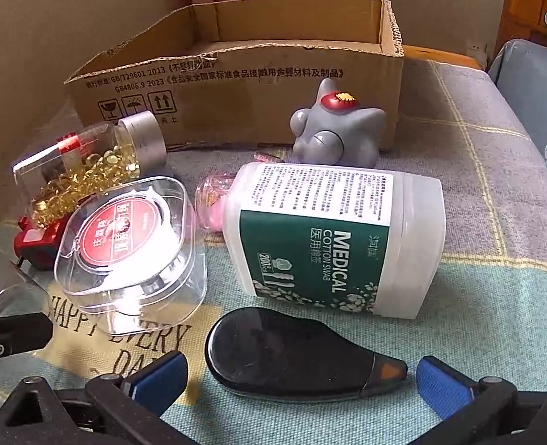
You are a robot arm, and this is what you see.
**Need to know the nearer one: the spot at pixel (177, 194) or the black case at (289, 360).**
the black case at (289, 360)

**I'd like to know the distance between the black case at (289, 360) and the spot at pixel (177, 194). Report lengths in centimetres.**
about 9.8 cm

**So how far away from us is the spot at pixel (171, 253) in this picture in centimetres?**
about 15.2 cm

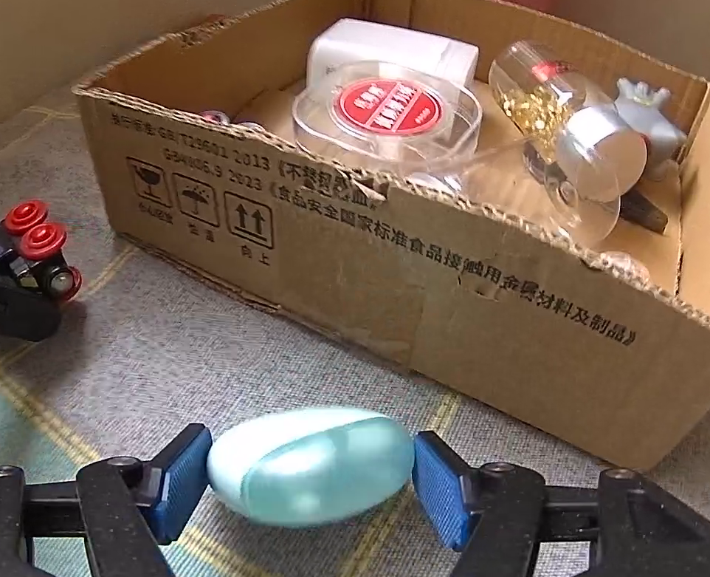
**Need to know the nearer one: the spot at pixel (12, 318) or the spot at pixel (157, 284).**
the spot at pixel (12, 318)

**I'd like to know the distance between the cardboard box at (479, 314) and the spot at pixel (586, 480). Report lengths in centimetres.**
about 7.4 cm

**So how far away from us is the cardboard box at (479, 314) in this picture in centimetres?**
about 15.9 cm

